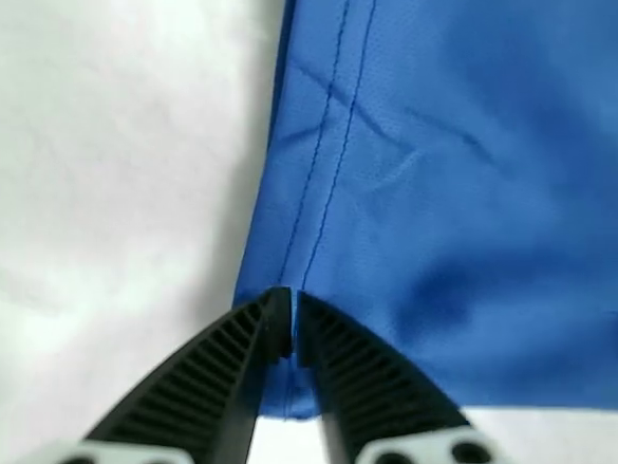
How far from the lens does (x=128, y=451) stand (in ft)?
0.247

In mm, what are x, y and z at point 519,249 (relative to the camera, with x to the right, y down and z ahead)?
(65, 6, 146)

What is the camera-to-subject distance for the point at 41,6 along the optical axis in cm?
13.7

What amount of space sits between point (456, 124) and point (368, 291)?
5.6 centimetres

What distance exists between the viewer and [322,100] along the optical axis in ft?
0.443

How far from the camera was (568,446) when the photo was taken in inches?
6.51

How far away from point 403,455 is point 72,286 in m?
0.118

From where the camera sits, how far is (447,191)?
0.144 metres

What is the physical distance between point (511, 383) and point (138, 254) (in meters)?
0.125

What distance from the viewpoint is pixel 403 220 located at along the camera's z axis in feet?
0.472

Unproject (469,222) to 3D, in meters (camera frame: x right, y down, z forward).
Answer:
(0.049, -0.003, 0.145)

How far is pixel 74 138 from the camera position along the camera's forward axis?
14.3 cm

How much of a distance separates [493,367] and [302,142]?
9.2cm

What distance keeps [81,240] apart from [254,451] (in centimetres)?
8.9

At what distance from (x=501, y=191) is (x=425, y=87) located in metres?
0.039

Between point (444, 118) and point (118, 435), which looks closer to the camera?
point (118, 435)

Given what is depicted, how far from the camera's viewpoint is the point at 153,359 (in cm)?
15.5

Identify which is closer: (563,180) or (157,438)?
(157,438)

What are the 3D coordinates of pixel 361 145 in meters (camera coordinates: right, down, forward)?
(0.015, -0.025, 0.138)

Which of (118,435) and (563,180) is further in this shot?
(563,180)

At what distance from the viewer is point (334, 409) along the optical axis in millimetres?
89
